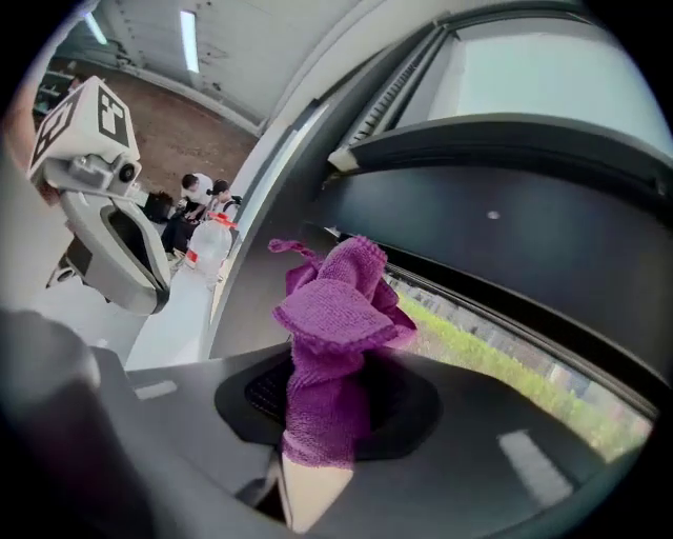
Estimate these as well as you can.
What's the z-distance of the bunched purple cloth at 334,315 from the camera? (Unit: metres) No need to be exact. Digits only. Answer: 0.07
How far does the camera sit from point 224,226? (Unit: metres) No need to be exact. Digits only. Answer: 0.86
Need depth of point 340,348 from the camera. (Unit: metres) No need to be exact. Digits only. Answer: 0.06
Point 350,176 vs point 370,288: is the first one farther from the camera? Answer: yep
